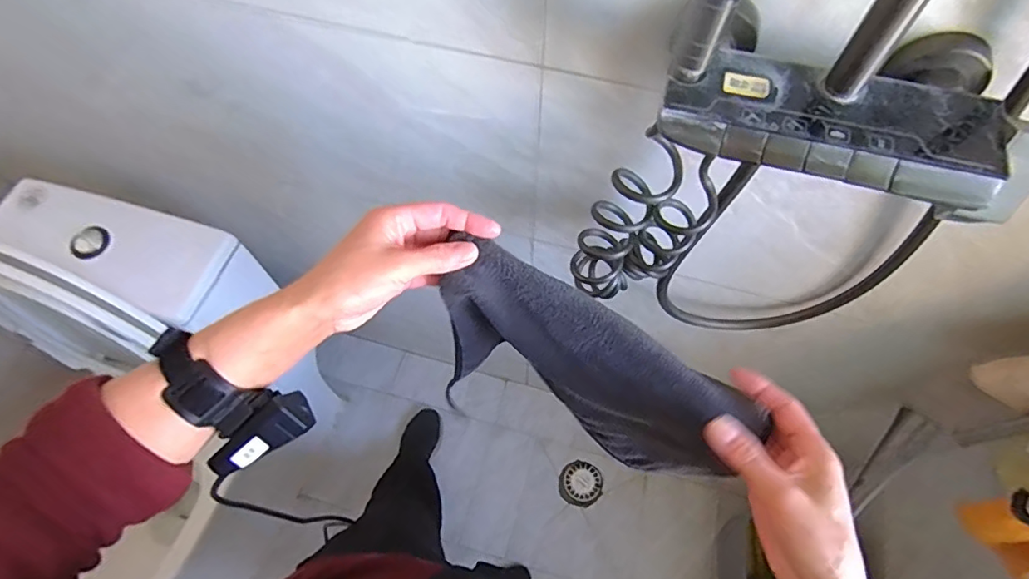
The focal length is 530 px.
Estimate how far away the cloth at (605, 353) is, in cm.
47.1
